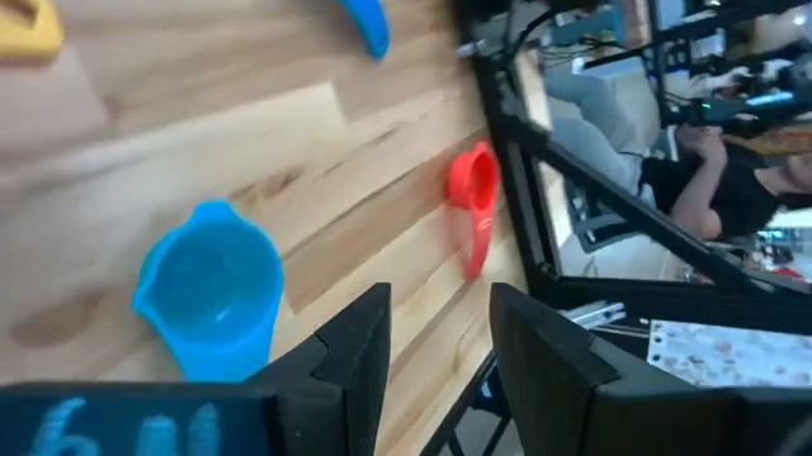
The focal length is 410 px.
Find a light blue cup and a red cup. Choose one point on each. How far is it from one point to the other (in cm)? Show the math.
Light blue cup: pixel (212, 298), depth ≈ 21.8 cm
Red cup: pixel (472, 194), depth ≈ 40.1 cm
Difference in the image plane ≈ 18.1 cm
Depth difference = 40.1 - 21.8 = 18.3 cm
Distance = √(difference in the image plane² + depth difference²) = √(18.1² + 18.3²) = 25.7 cm
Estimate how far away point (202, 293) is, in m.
0.214
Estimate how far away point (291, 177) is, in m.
0.270
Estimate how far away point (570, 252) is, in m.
0.589
